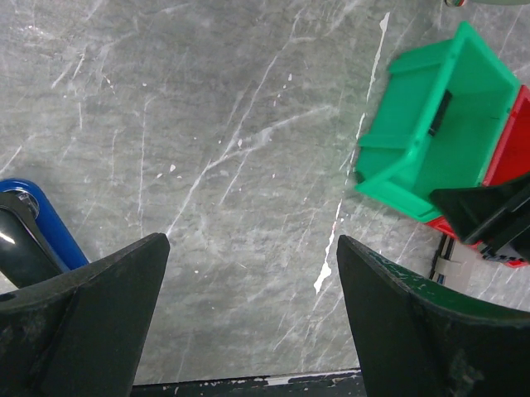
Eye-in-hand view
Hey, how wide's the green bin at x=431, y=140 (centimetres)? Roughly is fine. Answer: 13 centimetres.
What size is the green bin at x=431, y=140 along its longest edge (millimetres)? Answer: 189 millimetres.
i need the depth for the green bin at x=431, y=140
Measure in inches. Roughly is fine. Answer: 16 inches.
